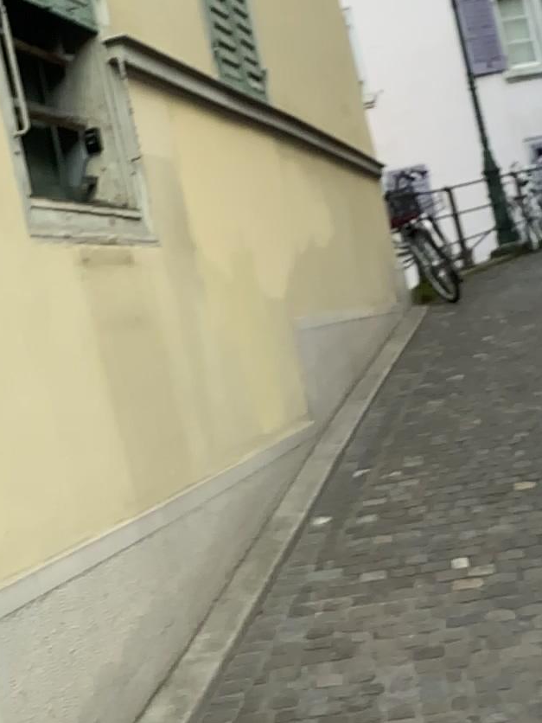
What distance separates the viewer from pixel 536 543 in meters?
4.69

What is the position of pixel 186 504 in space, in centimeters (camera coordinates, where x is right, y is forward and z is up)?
(-28, 466, -47)

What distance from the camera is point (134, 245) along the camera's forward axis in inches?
183

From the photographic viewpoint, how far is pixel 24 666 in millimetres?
3287

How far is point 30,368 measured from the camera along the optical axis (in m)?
3.69

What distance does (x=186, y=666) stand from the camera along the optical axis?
419 cm

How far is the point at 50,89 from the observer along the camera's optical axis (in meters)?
4.59

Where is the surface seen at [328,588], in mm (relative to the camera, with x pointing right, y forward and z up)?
(188, 4679, -739)

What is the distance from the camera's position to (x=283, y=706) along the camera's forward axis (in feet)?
12.5

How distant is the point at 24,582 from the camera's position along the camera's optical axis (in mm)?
3380

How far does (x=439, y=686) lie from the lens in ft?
12.2
